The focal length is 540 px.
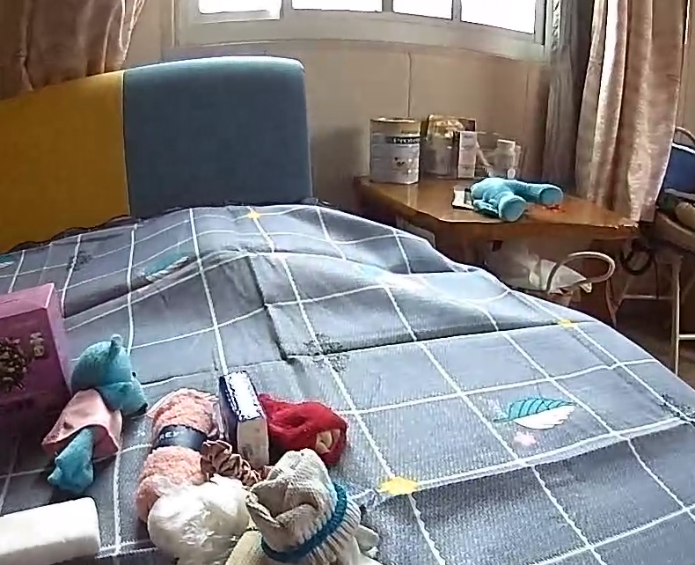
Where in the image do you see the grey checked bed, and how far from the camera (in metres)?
(465,363), 0.539 metres

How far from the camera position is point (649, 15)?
1271 millimetres

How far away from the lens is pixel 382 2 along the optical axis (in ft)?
4.618

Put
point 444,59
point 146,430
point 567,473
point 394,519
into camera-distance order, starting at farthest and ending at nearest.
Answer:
point 444,59 > point 146,430 > point 567,473 > point 394,519

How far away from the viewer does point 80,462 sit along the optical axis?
35.3 centimetres

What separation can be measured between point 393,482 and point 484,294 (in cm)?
40.2

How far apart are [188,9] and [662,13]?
4.283 ft

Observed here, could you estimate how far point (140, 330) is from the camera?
2.047ft

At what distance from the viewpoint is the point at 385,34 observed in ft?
4.654

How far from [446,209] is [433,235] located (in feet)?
0.322

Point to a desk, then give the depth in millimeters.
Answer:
[496, 230], 1009 millimeters

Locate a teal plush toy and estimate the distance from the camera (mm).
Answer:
(96, 399), 408 mm

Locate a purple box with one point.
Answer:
(8, 359)

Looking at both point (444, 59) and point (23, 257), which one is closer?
point (23, 257)

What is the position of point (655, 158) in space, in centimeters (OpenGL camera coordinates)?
(91.8, 43.9, -145.1)

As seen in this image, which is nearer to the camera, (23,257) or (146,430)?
(146,430)

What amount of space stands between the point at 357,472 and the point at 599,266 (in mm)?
898

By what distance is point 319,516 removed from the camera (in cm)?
24.5

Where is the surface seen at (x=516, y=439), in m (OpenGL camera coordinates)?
(0.143, -0.127, -0.424)

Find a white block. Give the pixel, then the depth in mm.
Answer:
(34,537), 282 mm

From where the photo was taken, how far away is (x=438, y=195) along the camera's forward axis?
1218 millimetres

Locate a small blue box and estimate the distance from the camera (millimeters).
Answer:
(241,412), 374 millimeters

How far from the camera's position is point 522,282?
1100 millimetres
